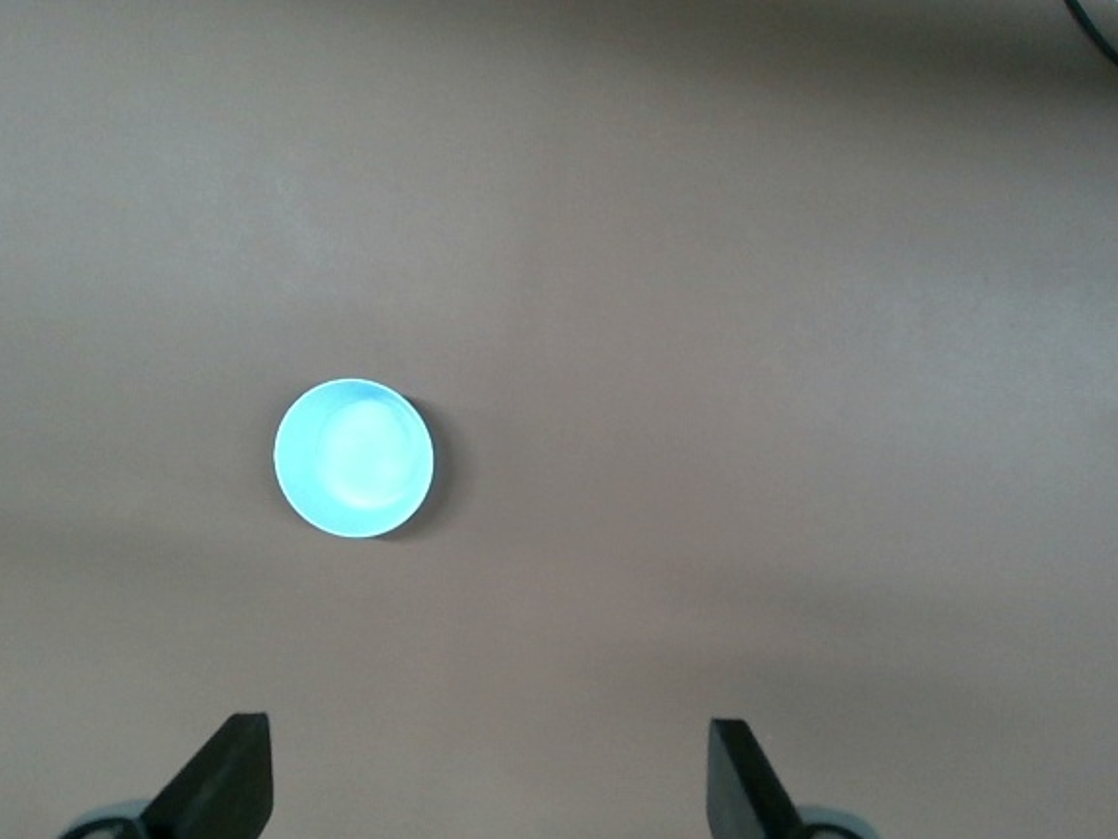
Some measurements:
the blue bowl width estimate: 0.121 meters
